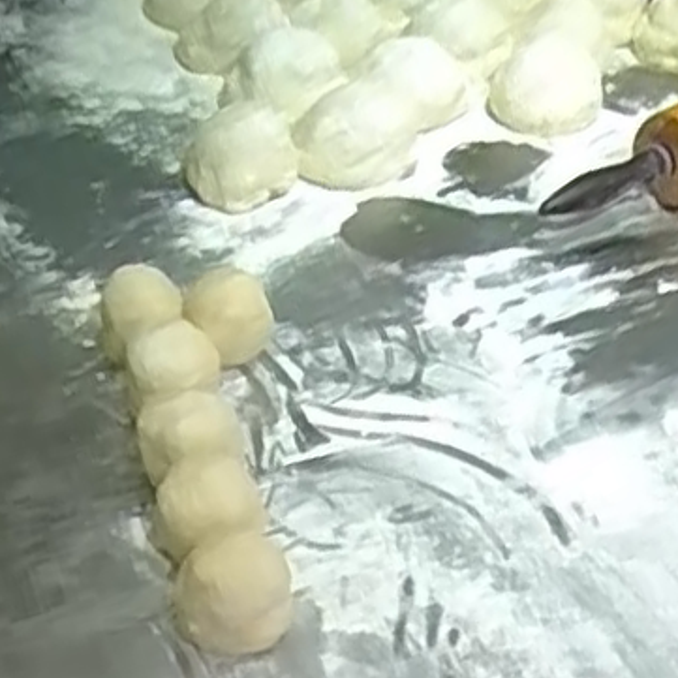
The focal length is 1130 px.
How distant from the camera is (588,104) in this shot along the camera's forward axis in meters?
0.949

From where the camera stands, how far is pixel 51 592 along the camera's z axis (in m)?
0.561

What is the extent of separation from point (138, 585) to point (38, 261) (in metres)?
0.302

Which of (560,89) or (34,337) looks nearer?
(34,337)

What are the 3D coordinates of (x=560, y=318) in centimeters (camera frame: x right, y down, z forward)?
(14.3, -1.2, 74.4)

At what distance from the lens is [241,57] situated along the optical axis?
95.4cm

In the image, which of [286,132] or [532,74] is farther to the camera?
[532,74]

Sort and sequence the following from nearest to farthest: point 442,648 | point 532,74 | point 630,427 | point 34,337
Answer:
1. point 442,648
2. point 630,427
3. point 34,337
4. point 532,74

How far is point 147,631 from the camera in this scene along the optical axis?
545 millimetres

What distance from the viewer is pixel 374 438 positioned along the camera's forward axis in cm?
65.6

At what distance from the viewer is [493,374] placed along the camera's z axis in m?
0.701

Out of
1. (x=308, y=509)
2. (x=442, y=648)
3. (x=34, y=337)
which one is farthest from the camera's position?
(x=34, y=337)

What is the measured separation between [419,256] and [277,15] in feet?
0.979

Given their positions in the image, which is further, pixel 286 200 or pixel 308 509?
pixel 286 200

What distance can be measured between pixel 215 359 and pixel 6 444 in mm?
134

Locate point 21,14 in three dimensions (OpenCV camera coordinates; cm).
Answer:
(-29.7, -29.9, 109.3)

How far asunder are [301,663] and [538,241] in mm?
388

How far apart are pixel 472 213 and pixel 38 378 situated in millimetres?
341

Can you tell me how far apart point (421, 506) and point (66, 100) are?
532 millimetres

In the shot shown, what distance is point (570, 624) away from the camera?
55.5 centimetres

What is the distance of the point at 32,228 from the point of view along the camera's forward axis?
818 millimetres

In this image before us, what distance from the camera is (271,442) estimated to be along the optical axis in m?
0.649

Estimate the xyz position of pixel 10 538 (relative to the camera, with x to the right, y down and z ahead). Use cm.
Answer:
(-17.4, 10.5, 58.3)
